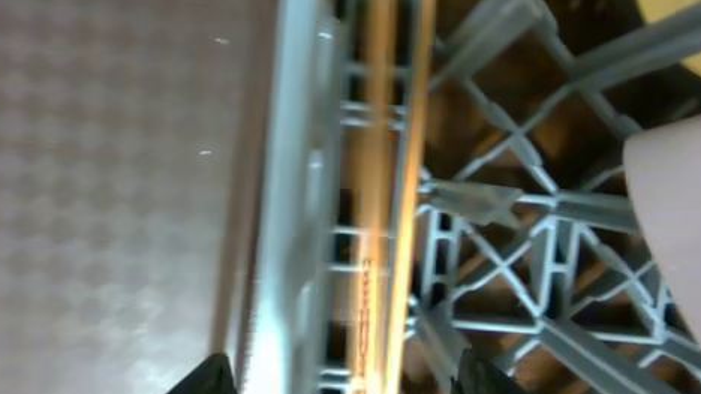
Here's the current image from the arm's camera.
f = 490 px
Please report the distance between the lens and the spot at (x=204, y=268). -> 0.211 meters.
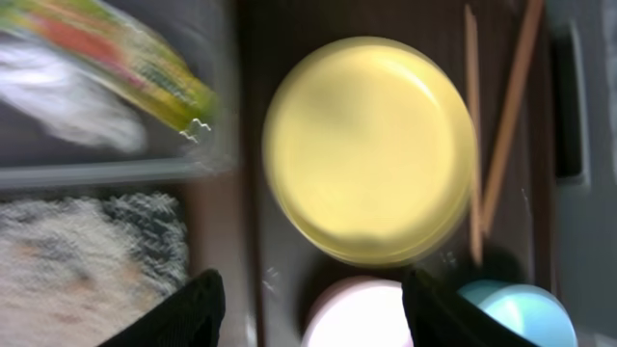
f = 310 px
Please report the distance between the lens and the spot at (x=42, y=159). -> 0.230 meters.
